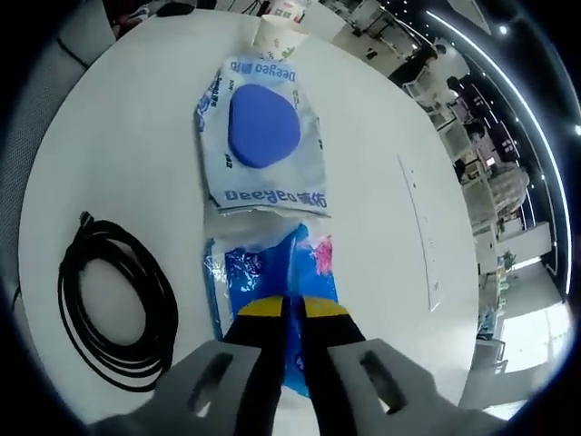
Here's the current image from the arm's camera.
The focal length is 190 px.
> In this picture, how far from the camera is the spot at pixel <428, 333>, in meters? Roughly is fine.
0.22
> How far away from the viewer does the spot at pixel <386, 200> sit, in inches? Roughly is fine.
10
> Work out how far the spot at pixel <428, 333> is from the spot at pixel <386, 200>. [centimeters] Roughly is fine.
25
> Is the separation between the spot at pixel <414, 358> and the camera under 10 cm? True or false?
false
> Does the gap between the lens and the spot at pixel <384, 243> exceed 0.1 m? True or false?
true
